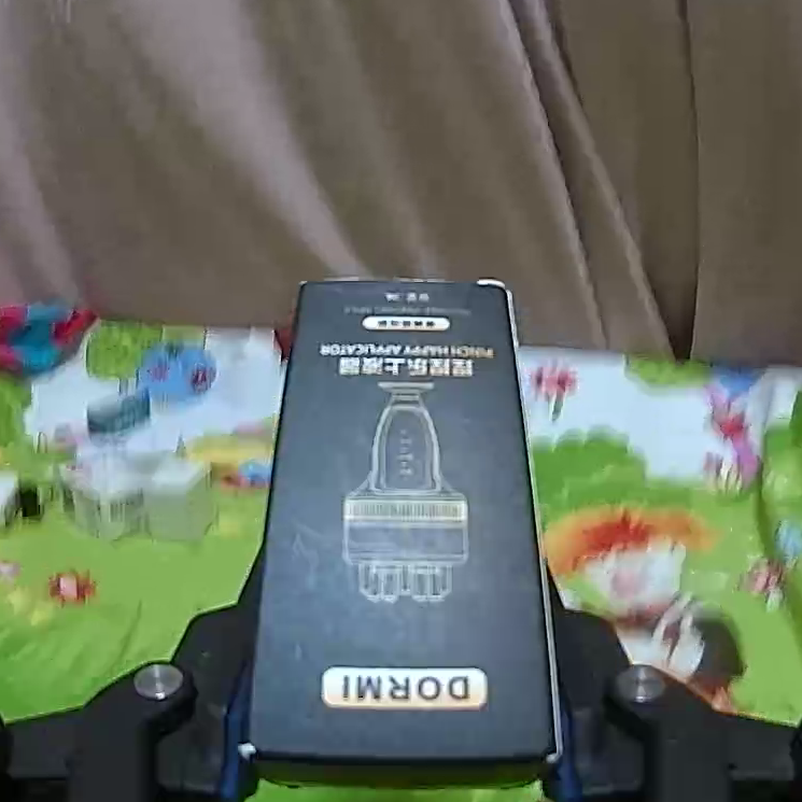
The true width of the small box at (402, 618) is 4 cm.
